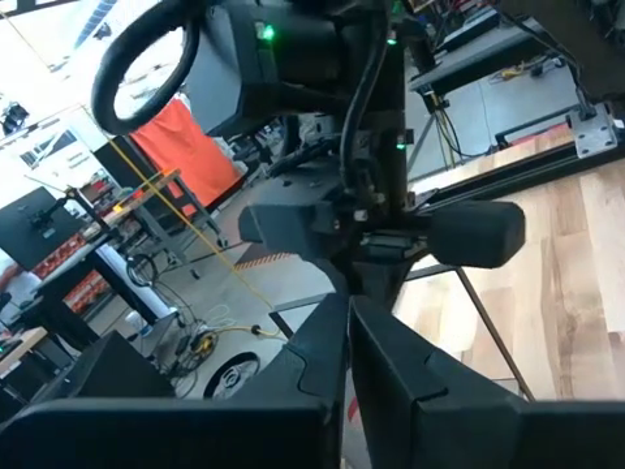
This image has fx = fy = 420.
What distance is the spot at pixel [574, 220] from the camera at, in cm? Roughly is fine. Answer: approx. 56 cm
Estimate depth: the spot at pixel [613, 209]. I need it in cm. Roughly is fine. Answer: approx. 53 cm
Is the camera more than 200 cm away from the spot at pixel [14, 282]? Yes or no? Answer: yes
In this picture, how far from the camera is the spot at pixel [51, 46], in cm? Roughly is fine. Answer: approx. 457 cm
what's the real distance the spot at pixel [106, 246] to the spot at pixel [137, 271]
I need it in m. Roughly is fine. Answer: approx. 0.32 m
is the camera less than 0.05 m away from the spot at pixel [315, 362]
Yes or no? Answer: no
